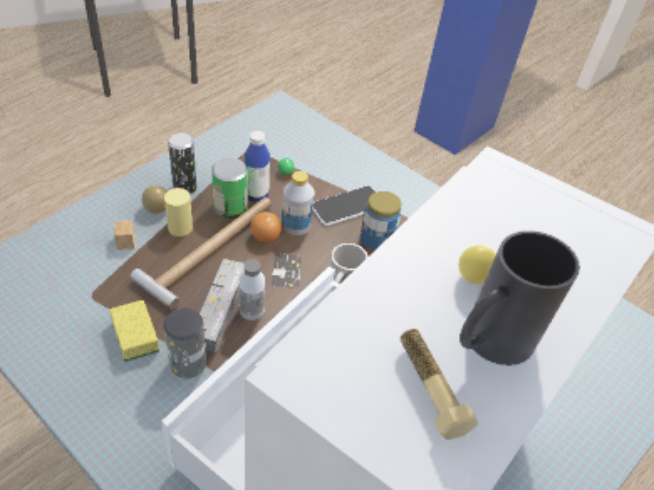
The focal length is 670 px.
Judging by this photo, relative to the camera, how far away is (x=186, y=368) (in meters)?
1.121

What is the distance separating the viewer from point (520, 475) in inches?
42.89

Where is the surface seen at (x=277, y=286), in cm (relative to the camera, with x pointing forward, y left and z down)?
(131.4, 9.8, 8.0)

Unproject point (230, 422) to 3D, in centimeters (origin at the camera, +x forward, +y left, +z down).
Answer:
(107.5, 15.8, 28.9)

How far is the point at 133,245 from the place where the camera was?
1.343 meters

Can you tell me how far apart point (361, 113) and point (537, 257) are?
235.8 cm

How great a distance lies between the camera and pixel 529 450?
1123 millimetres

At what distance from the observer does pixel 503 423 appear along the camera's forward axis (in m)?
0.594

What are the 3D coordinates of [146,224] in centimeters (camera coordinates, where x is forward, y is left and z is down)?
(140.3, 38.3, -4.6)

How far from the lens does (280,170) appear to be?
1.526 m

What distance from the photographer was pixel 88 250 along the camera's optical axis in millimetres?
1336

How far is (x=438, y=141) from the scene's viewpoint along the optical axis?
2.781 metres

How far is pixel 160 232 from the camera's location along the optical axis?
1.387 m
